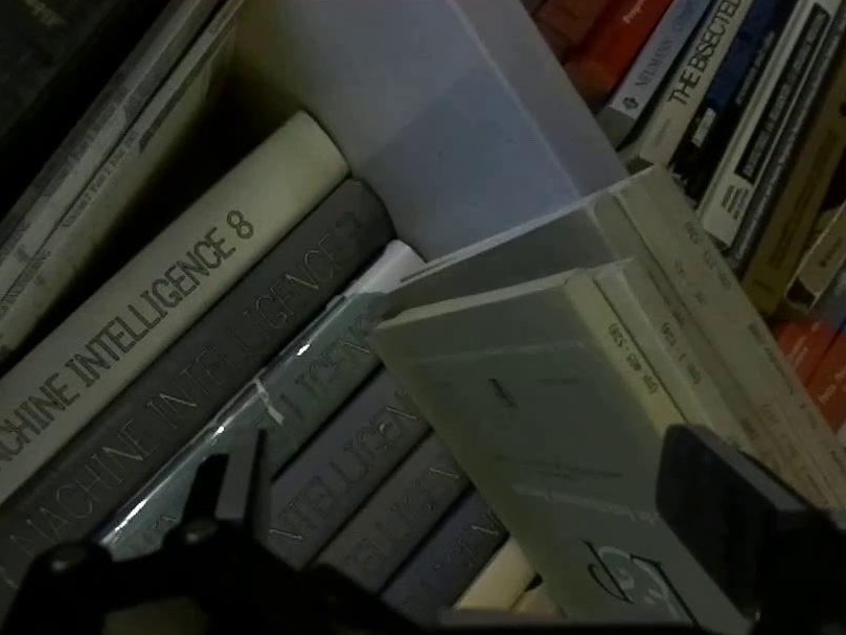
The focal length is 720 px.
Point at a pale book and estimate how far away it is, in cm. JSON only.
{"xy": [165, 288], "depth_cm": 34.5}
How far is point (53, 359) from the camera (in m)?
0.332
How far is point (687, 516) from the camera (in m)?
0.148
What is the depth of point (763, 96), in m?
0.454
